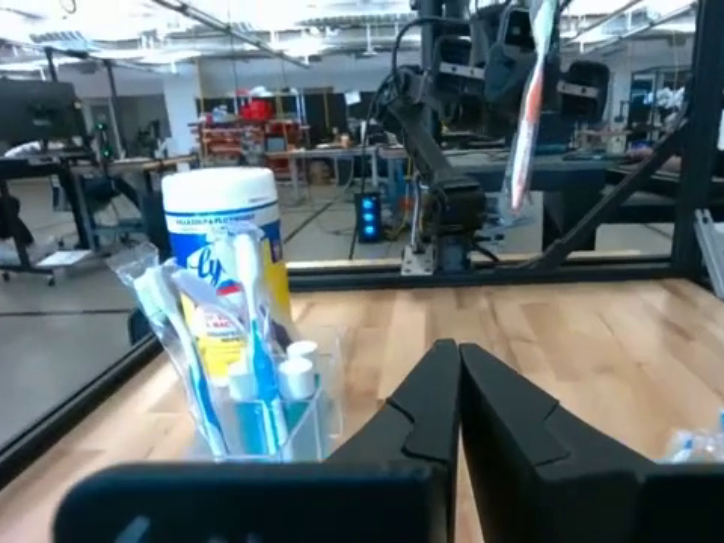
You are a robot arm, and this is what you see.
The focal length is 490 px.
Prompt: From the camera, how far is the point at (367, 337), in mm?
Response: 564

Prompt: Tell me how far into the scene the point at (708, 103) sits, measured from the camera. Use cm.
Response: 61.8

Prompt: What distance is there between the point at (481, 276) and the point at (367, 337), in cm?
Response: 24.2

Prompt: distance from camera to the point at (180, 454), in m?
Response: 0.385

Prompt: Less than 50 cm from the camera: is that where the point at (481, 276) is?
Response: no

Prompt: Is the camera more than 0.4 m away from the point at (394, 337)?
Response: yes

